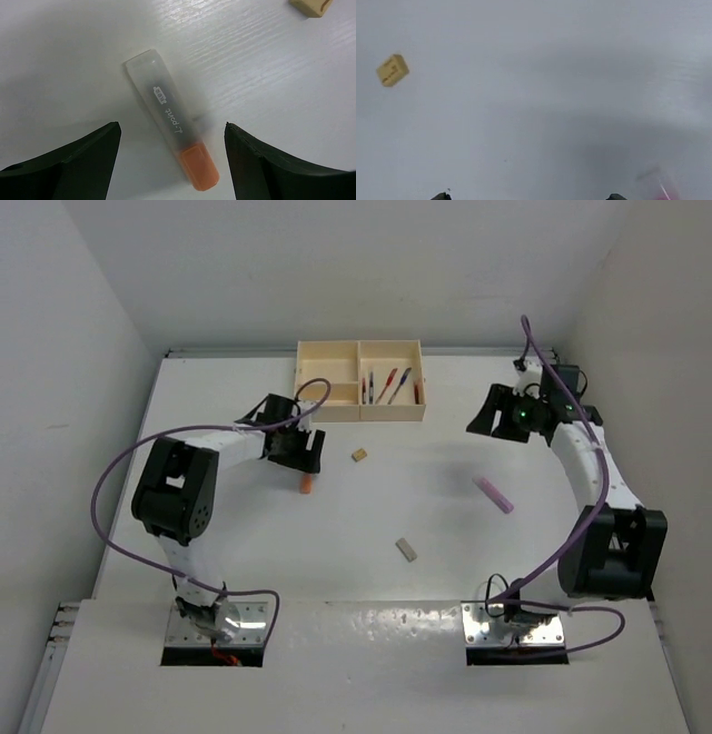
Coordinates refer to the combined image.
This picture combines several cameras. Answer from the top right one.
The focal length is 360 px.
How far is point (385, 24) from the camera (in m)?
0.393
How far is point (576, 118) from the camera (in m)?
0.310
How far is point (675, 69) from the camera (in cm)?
27.0
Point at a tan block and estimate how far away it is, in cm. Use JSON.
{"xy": [392, 71], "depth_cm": 38.3}
